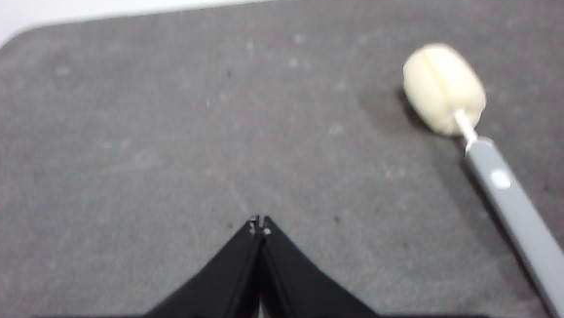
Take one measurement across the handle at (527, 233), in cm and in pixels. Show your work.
Physical size ≈ 2.0 cm
Edge pixels: (513, 241), (545, 224)
Size in the image = √((545 - 513)² + (241 - 224)²) = 36 px
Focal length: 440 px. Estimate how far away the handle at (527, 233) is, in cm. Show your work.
Distance = focal length × physical size / size in the image = 440 × 2.0 / 36 = 24.4 cm
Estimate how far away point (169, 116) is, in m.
0.428
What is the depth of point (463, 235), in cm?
27.3
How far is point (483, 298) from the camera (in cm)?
23.6
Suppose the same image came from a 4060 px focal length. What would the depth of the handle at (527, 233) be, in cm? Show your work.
Distance = focal length × physical size / size in the image = 4060 × 2.0 / 36 = 225.6 cm
